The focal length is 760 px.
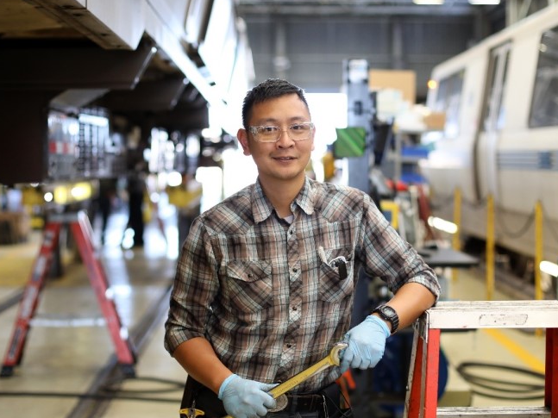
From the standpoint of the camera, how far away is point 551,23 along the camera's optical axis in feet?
24.5

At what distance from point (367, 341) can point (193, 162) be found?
9831mm

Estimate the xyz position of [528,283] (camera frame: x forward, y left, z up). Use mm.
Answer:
(9306, -3046, -907)

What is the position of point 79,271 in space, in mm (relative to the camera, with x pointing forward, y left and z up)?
(10917, 2874, -908)

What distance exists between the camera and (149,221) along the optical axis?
18498 millimetres

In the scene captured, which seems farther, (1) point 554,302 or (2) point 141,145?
(2) point 141,145

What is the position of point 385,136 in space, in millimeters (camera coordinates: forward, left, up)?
(6221, -867, 592)

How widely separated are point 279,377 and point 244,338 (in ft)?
0.50

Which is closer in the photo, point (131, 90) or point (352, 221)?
point (352, 221)

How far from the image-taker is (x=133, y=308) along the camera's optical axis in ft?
27.7

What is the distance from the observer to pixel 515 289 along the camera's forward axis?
29.3 ft

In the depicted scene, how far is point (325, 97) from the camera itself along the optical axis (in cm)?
2412

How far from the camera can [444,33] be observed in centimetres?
2468

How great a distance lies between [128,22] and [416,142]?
11.7 meters

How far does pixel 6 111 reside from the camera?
4348mm

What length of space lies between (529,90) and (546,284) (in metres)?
2.08

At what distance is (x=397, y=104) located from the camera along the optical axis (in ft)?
26.6

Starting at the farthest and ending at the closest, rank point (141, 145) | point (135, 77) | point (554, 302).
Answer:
point (141, 145) > point (135, 77) > point (554, 302)

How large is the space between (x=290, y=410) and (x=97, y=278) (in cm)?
379

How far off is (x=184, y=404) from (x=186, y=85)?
4.94 m

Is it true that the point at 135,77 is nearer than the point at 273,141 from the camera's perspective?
No

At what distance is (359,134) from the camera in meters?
4.78

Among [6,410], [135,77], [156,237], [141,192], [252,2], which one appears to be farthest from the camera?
[252,2]
